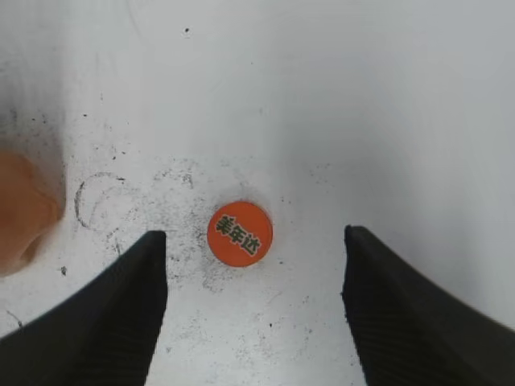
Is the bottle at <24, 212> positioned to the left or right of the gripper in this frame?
left

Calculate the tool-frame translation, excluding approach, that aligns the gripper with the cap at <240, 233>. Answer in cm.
1 to the left, then 2 down

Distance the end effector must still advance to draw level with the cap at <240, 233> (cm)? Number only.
5

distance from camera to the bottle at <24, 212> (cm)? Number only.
17

